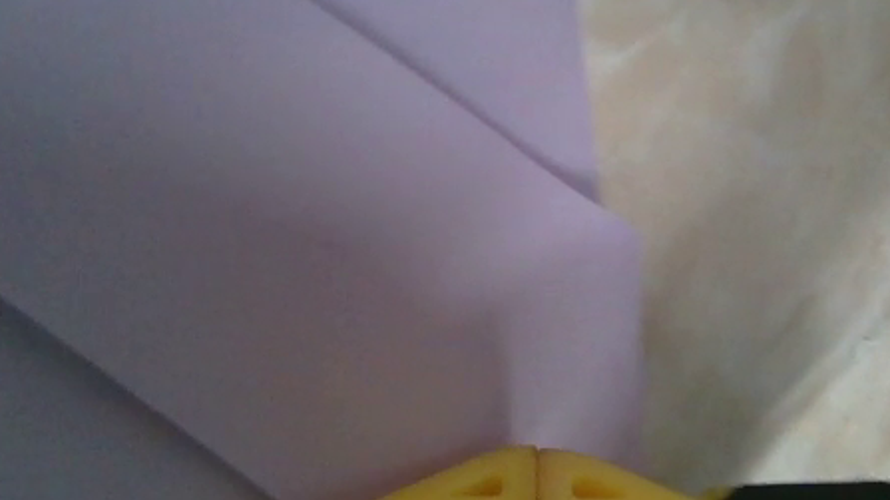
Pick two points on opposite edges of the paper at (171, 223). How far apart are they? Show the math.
Real size ≈ 3.6 cm
Opposite edges: (78, 350), (325, 15)
Size in the image = sqrt((325 - 78)^2 + (350 - 15)^2) = 416 px
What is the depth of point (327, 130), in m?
0.077
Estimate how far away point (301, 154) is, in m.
0.076
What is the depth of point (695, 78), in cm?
12.1
